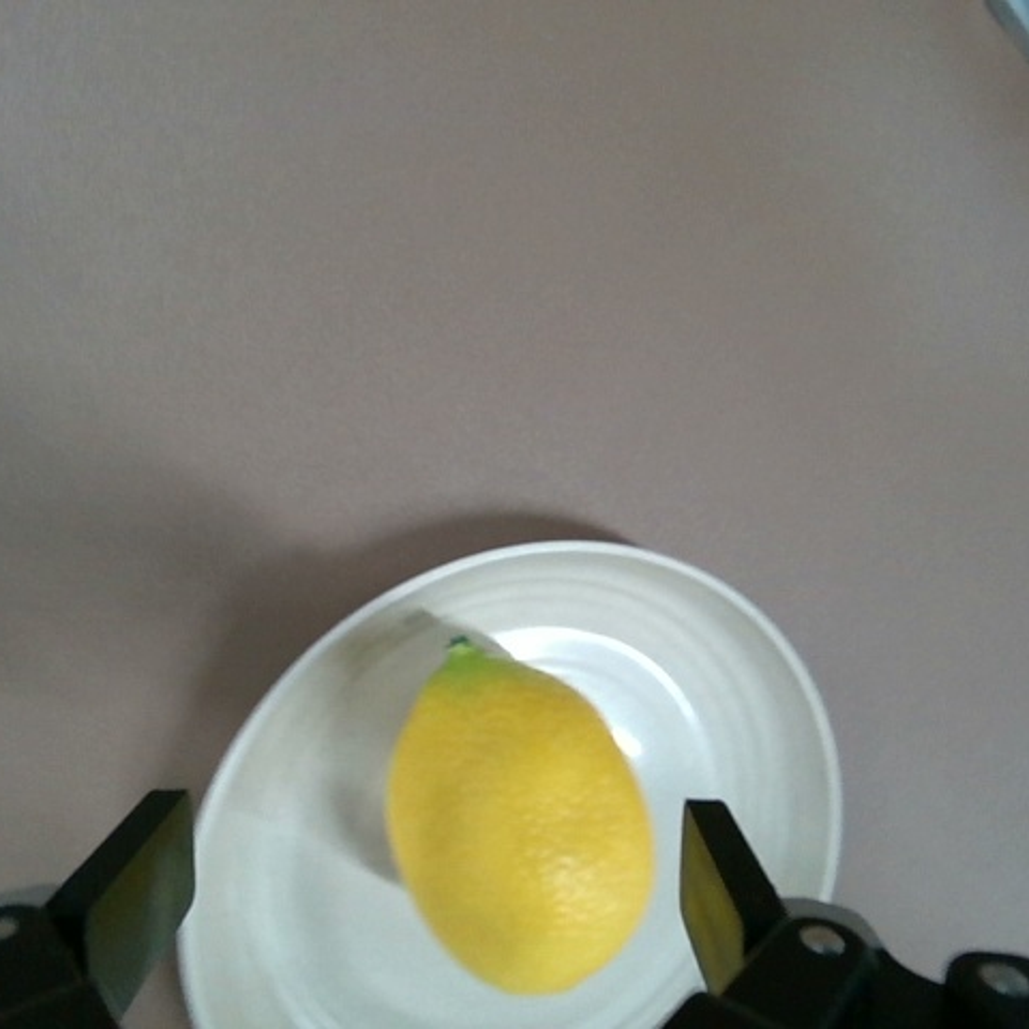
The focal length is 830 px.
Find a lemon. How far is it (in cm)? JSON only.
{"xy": [515, 809], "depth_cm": 17.7}
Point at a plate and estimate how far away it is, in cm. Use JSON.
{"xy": [305, 933], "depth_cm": 22.6}
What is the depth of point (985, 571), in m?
0.303
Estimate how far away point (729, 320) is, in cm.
26.2
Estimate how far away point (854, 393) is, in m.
0.279
